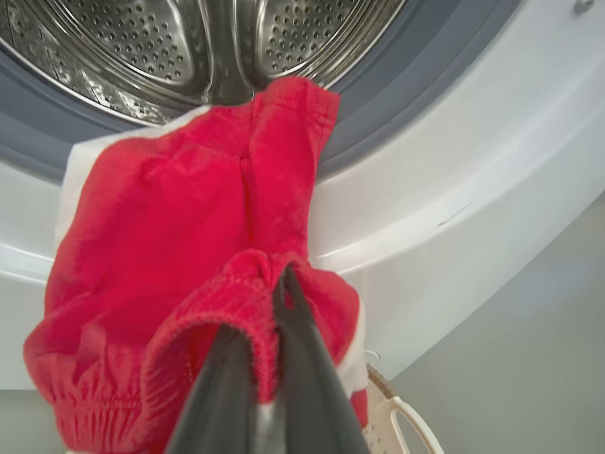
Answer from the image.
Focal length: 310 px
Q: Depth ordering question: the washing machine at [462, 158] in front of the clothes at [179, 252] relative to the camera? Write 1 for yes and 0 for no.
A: 0
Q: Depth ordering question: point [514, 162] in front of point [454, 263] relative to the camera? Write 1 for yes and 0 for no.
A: 1
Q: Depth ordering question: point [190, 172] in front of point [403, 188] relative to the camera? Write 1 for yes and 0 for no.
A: 1
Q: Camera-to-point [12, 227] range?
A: 6.4 in
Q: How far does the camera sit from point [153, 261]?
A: 6.3 in
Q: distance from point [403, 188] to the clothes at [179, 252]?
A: 5.5 in
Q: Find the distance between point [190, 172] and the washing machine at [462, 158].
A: 6.1 in
